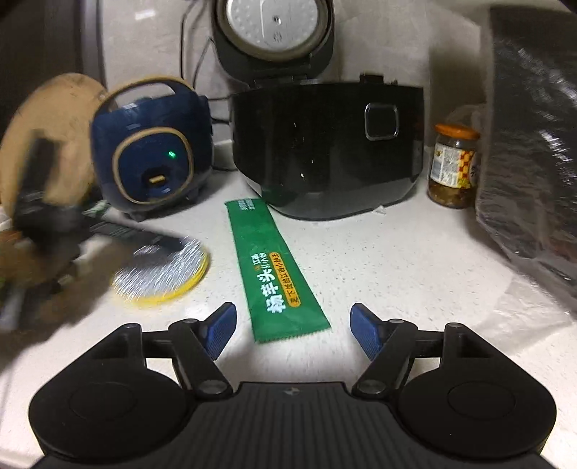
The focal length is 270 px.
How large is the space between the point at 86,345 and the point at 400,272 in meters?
0.304

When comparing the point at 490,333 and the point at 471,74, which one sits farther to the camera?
the point at 471,74

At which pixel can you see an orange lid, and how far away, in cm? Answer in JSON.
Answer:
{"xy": [457, 131], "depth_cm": 29.3}

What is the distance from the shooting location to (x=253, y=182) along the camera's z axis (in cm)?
37.5

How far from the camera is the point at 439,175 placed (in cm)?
33.4

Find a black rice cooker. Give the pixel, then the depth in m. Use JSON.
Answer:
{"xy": [324, 152], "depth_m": 0.280}

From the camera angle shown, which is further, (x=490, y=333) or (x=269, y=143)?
(x=269, y=143)

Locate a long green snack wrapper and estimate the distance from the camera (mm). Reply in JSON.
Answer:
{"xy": [271, 267], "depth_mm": 244}

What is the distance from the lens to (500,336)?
0.520ft

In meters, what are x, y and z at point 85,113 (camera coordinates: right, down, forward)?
(-0.414, -0.264, 0.373)

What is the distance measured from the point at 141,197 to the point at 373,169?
0.313 metres

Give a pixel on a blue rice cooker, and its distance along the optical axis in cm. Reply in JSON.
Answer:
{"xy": [151, 162], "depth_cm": 32.1}

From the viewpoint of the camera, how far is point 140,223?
381mm

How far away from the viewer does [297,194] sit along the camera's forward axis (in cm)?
31.0

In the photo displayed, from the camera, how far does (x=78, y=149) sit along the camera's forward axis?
0.389 m

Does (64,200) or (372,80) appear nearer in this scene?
(372,80)

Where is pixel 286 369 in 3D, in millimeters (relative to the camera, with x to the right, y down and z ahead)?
(-4, 84, 168)

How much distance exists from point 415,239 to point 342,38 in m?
0.544

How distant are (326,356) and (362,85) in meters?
0.262

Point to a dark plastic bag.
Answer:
(533, 144)

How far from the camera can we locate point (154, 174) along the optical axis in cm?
33.2

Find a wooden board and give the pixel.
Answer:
[73,126]

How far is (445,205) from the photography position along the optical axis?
1.128 ft
